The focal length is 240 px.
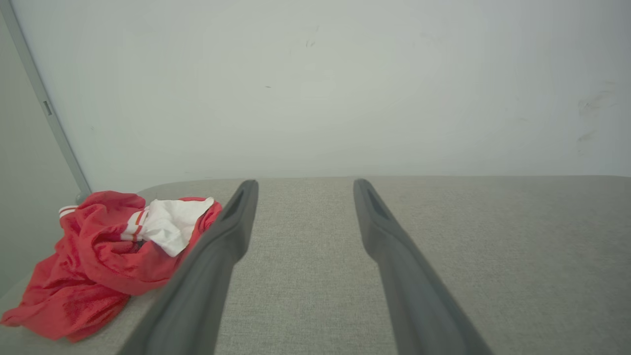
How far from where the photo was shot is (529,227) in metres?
0.315

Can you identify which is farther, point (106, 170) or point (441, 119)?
point (106, 170)

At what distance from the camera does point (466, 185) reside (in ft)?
1.422

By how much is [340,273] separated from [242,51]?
20.99 inches

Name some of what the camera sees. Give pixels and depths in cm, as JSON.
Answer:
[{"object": "grey vertical strip", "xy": [50, 113], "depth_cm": 61.1}]

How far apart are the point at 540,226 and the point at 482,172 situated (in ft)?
1.339

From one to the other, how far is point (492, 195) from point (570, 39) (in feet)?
1.604

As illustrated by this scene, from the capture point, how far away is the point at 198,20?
1.775 feet

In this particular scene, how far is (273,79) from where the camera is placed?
58.9 centimetres

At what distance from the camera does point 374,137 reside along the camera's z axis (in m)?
0.642

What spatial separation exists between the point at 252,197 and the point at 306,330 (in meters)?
0.179

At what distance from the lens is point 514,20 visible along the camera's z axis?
52.2cm

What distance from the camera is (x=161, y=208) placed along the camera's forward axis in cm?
31.3

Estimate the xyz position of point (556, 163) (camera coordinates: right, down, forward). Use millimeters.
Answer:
(697, -13, 658)

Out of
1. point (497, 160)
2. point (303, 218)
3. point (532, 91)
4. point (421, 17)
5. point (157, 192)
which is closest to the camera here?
point (303, 218)

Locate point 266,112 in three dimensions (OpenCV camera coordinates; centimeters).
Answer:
(-12.1, -14.6, 62.2)

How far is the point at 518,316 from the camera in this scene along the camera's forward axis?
0.692 ft

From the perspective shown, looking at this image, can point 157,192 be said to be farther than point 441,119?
No
